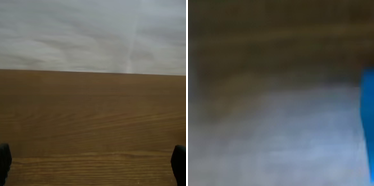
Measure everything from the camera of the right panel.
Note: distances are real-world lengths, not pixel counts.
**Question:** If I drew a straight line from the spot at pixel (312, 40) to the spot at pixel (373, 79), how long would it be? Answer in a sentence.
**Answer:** A string stretched from the spot at pixel (312, 40) to the spot at pixel (373, 79) would measure 22 mm.

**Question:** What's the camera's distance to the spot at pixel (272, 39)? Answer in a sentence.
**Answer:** The spot at pixel (272, 39) appears at a camera distance of 136 mm.

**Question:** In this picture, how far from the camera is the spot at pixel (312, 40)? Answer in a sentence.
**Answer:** The spot at pixel (312, 40) has a depth from the camera of 133 mm.

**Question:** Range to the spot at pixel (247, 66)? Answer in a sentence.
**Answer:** The camera is separated from the spot at pixel (247, 66) by 142 mm.

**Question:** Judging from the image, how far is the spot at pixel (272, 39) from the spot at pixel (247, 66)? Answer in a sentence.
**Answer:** A string stretched from the spot at pixel (272, 39) to the spot at pixel (247, 66) would measure 13 mm.

